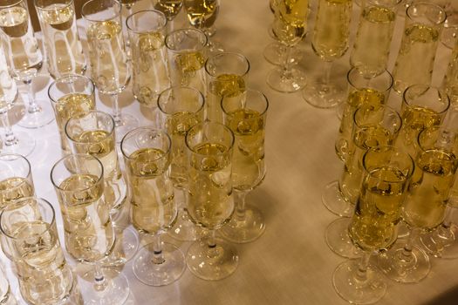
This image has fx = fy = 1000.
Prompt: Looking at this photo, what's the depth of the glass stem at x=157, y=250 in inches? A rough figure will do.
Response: 44 in

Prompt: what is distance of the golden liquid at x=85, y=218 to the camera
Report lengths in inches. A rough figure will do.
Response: 40 in

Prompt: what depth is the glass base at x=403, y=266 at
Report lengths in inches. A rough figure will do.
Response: 45 in

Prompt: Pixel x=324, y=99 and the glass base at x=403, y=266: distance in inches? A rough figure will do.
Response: 12 in

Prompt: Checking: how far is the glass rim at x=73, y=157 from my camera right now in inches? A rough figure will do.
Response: 42 in

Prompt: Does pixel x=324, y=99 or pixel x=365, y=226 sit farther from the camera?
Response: pixel x=324, y=99

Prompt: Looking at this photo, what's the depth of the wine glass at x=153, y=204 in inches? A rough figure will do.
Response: 41 in

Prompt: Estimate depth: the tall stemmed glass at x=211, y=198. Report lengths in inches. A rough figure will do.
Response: 41 in

